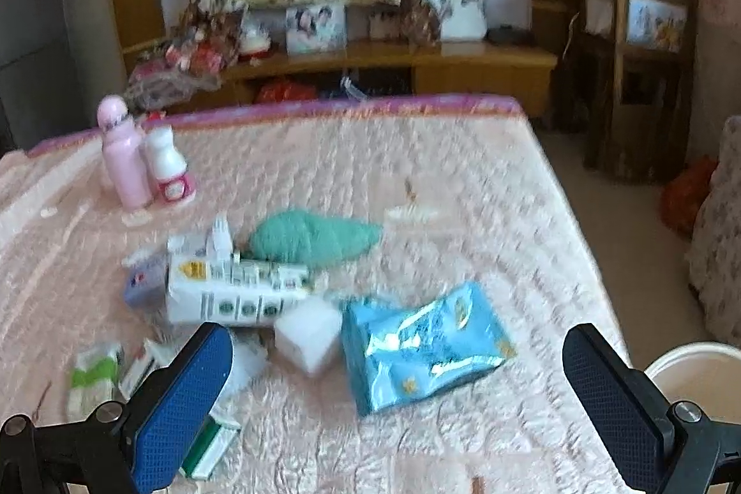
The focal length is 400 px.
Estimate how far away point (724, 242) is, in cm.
66.1
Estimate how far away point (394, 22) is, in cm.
154.1
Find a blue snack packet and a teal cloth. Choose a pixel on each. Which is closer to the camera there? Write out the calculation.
Blue snack packet: at (404, 357), depth ≈ 24.5 cm
Teal cloth: at (293, 236), depth ≈ 35.2 cm
Compare the depths: 24.5 < 35.2
Closer: blue snack packet
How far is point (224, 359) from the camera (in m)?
0.102
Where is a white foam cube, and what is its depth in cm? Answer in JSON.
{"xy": [308, 331], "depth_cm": 24.7}
